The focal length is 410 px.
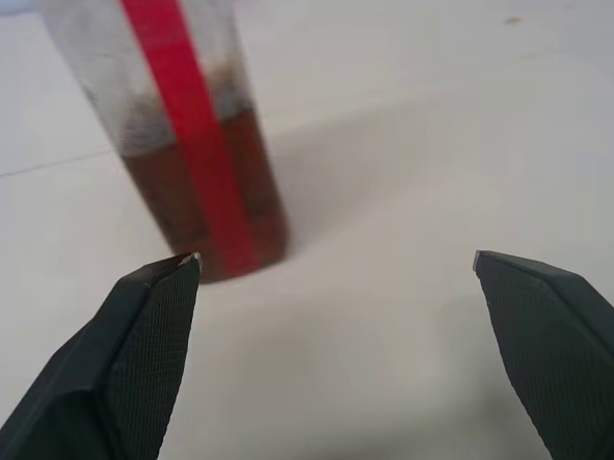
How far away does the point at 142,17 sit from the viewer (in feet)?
0.33

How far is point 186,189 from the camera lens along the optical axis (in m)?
0.13

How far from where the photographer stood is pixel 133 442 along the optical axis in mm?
64

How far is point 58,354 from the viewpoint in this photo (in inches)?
2.45

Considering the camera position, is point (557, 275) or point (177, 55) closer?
point (557, 275)

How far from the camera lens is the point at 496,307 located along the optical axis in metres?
0.09

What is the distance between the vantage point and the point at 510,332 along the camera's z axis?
84mm

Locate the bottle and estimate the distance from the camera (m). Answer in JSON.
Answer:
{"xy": [185, 133], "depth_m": 0.121}

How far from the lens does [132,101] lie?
0.373ft

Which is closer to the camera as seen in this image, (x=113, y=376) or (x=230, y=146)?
(x=113, y=376)

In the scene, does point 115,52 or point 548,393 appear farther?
point 115,52

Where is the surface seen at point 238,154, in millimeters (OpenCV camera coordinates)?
(-22, -24, 129)

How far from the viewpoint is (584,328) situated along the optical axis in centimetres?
6.4

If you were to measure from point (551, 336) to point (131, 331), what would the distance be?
2.79 inches

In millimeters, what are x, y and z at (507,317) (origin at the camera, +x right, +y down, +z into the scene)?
(42, 19, 86)

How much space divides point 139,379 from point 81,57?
8.6 cm
